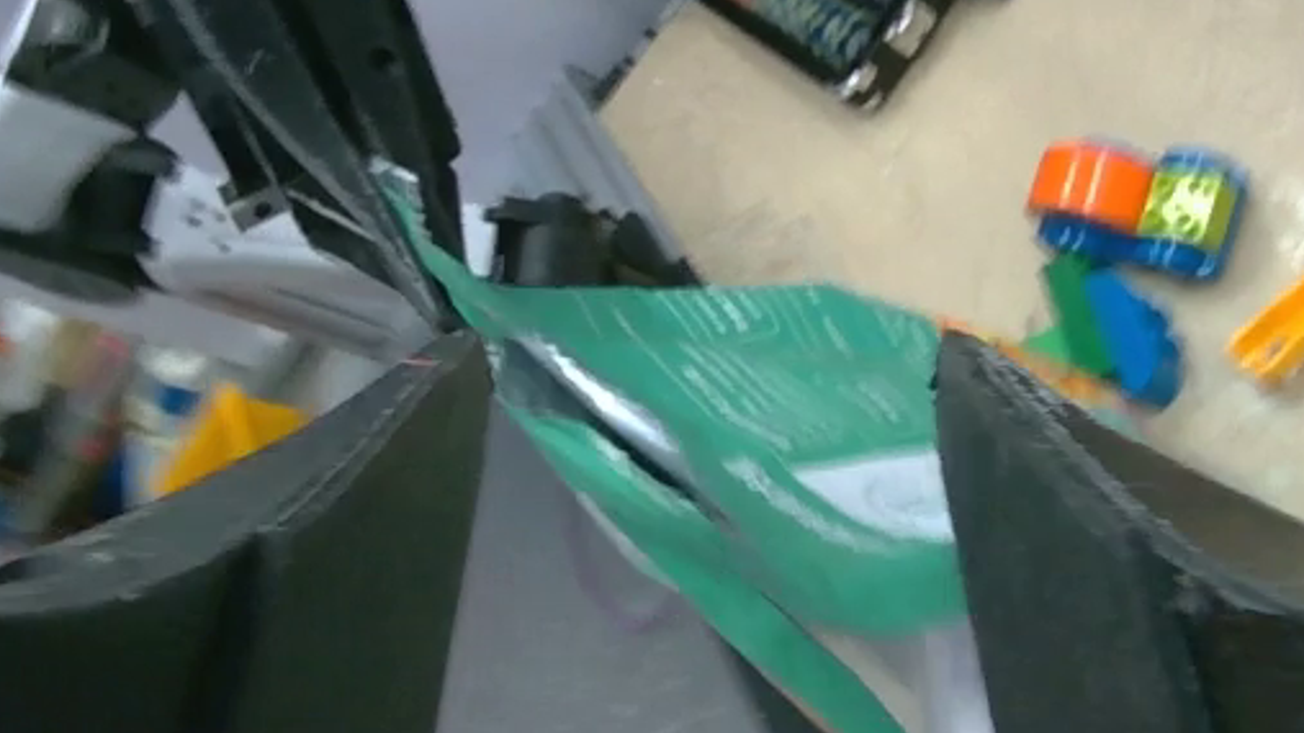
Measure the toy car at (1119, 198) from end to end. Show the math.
Real span ≈ 9.2 cm
Edges: (1035, 182), (1236, 222)
Apparent span = sqrt((1236 - 1035)^2 + (222 - 182)^2) = 205 px
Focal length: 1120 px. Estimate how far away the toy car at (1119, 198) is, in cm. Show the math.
Distance = focal length * real span / apparent span = 1120 * 9.2 / 205 = 50.3 cm
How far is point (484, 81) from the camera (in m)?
0.944
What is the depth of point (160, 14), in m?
0.308
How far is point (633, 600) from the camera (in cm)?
69.2
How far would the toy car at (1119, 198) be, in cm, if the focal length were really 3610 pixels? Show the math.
Distance = focal length * real span / apparent span = 3610 * 9.2 / 205 = 162.0 cm
